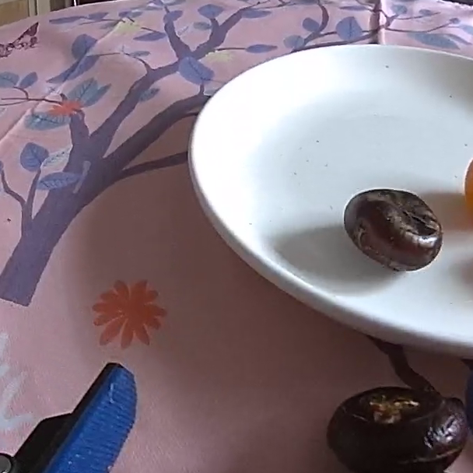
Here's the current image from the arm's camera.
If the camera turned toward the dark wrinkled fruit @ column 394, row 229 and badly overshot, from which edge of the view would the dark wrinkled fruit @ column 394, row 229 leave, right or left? left
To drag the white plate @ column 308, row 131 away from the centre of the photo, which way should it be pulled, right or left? right
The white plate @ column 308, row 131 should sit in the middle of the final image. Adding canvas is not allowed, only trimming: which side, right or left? left
